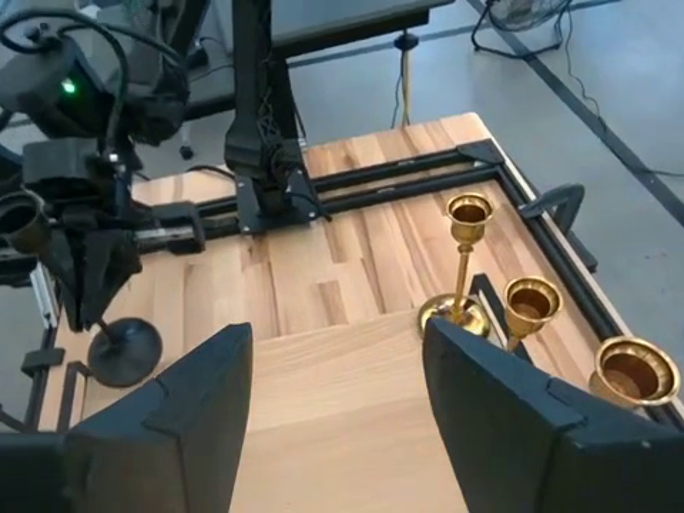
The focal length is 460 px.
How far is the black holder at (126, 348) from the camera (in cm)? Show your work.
Real span ≈ 6.6 cm
Edge pixels: (89, 352), (161, 352)
Apparent span = 161 − 89 = 72 px
Depth = focal length × real span / apparent span = 460 × 6.6 / 72 = 42.2 cm
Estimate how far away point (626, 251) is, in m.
1.609
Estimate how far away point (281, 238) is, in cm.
74.6
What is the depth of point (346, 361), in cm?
43.8
